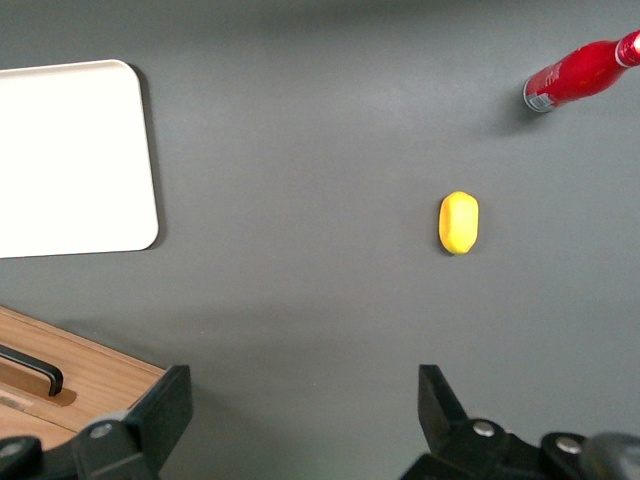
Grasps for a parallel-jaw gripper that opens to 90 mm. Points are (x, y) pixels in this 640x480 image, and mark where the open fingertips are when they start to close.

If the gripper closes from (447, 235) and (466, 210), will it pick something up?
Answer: No

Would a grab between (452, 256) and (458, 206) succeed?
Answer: No

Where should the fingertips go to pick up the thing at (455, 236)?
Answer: [[431, 221], [480, 223]]

